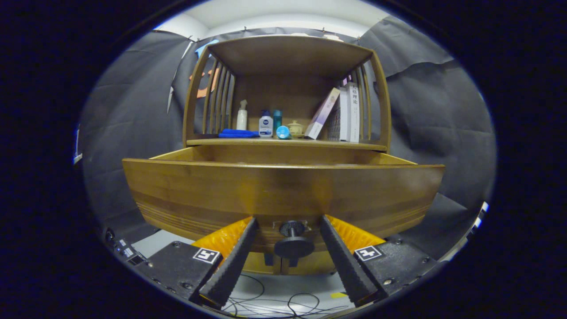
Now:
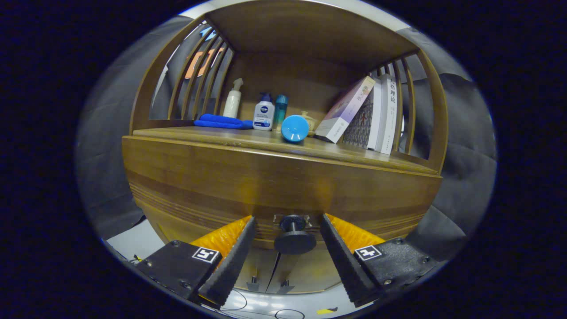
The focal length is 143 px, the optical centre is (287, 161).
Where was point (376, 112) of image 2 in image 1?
[344, 113]
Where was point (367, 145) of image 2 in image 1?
[340, 138]
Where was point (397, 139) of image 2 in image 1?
[362, 130]
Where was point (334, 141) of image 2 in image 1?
[315, 140]
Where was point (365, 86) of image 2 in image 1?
[332, 96]
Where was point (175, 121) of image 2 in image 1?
[206, 135]
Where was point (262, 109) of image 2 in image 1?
[264, 122]
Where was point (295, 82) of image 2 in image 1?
[285, 98]
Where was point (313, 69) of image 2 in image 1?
[297, 86]
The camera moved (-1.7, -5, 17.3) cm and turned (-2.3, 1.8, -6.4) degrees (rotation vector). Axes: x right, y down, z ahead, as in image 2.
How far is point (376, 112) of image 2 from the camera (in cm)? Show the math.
Match in image 1: (344, 113)
Lens distortion: too large to triangulate
Estimated depth ≈ 30.2 cm
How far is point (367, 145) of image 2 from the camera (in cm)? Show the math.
Match in image 1: (340, 138)
Lens distortion: too large to triangulate
Estimated depth ≈ 32.0 cm
